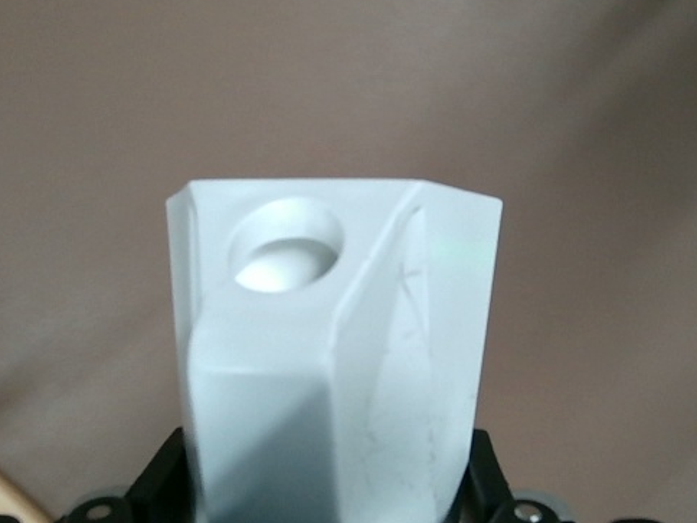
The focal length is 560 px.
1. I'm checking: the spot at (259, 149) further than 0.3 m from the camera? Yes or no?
yes
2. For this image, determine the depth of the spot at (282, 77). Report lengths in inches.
19.2
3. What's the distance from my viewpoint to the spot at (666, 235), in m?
0.540
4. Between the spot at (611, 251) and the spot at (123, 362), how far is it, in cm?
46.5
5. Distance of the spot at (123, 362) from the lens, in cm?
49.2
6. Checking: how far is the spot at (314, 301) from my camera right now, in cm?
10.8
